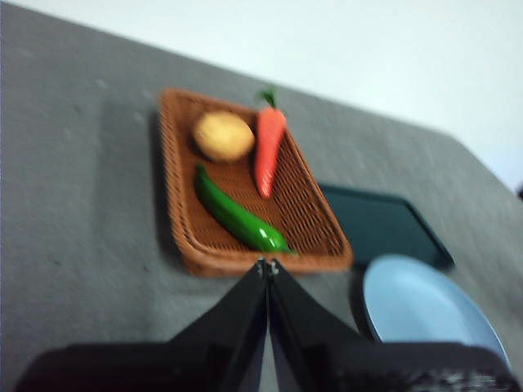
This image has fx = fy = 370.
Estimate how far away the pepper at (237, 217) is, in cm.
39.6
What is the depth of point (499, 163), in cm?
129.9
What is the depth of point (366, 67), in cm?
87.5
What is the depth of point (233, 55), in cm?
76.5
